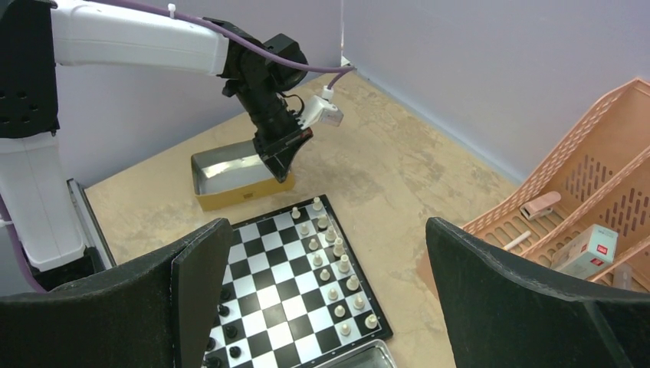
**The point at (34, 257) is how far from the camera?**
39.6 centimeters

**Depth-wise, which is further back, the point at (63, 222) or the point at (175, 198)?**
The point at (175, 198)

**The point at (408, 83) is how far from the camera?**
81.5 centimeters

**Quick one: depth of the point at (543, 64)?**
54.5 centimeters

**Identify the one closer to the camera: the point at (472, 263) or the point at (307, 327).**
The point at (472, 263)

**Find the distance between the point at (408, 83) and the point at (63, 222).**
72.6 centimeters

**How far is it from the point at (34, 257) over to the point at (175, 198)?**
28.2 centimeters

